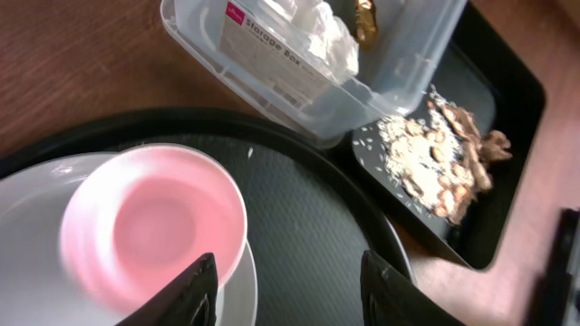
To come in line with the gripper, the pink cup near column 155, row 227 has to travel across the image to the right.
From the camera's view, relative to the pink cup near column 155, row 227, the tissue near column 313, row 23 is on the right.
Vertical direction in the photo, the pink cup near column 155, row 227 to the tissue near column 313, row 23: up.
